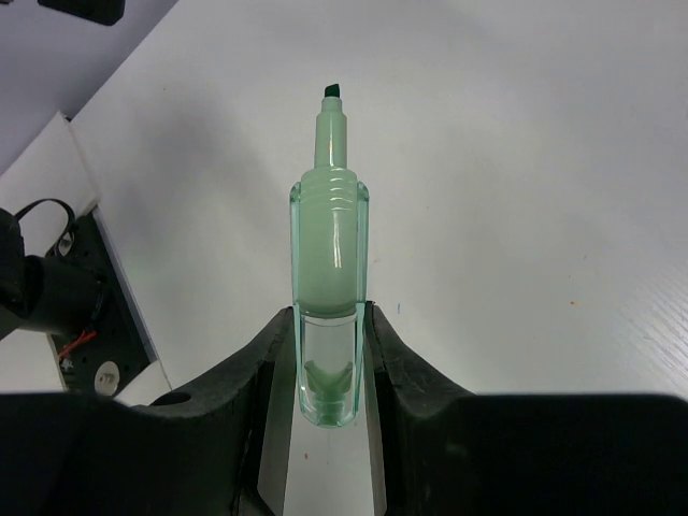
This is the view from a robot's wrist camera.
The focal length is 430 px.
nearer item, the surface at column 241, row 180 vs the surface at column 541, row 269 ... the surface at column 541, row 269
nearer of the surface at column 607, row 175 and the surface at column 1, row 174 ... the surface at column 607, row 175
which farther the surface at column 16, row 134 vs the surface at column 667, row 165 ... the surface at column 16, row 134
